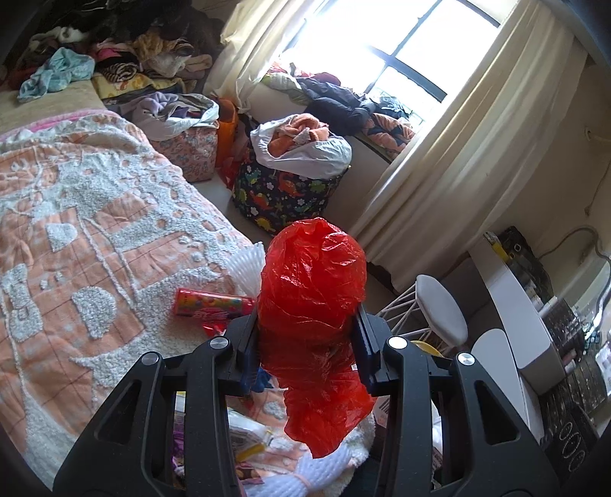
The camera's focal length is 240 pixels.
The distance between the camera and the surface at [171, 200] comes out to 336 mm.
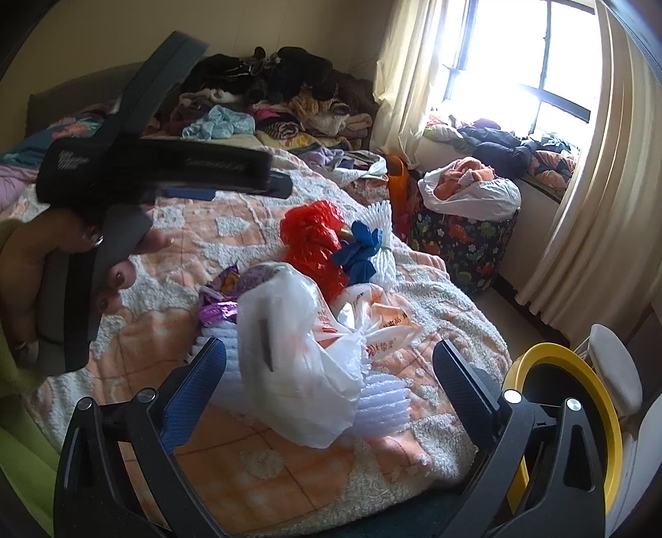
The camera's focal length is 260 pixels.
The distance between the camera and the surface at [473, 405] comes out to 70 mm.
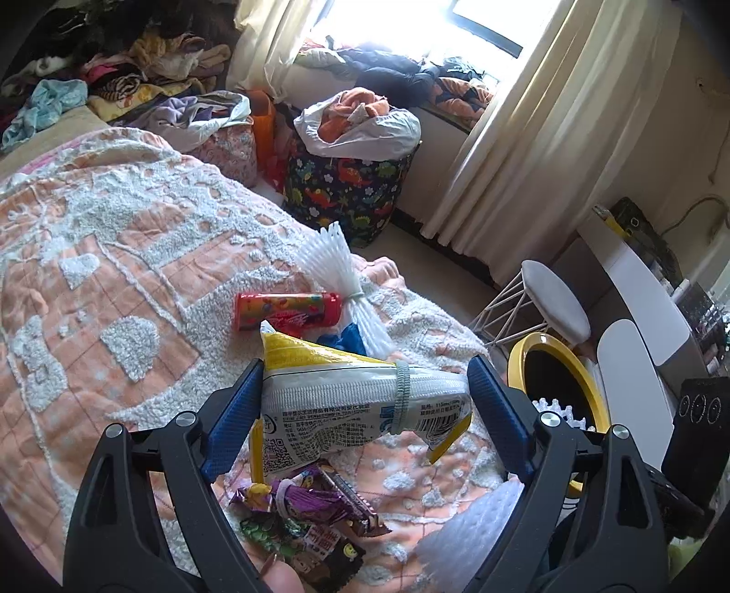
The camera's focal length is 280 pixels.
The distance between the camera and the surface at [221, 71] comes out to 1048 mm.
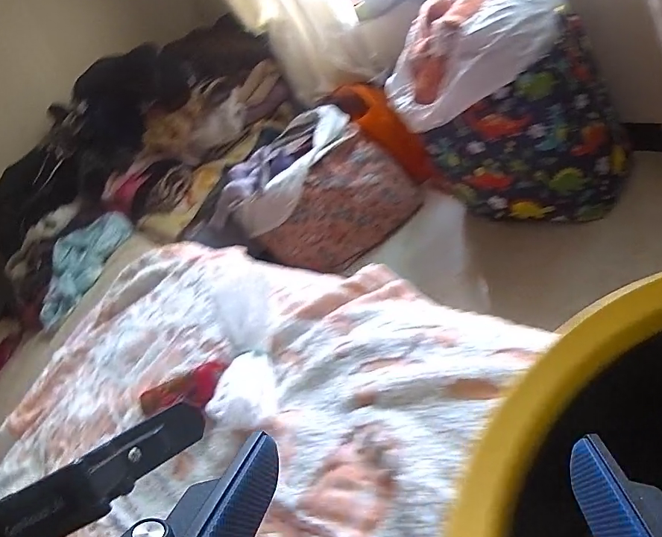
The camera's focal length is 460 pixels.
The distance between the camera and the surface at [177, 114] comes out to 1598 mm.
